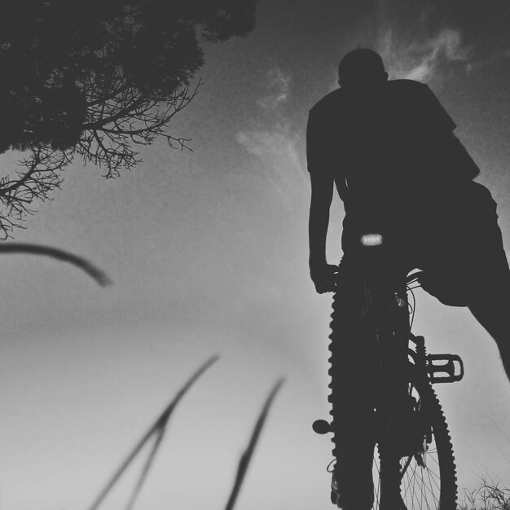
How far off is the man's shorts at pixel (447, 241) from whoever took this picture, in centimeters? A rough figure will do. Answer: About 144 centimeters.
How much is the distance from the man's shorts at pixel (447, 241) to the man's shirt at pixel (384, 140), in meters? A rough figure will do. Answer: Somewhere around 0.36 meters.
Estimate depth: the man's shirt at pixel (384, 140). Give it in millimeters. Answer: It's about 1551 millimeters away.
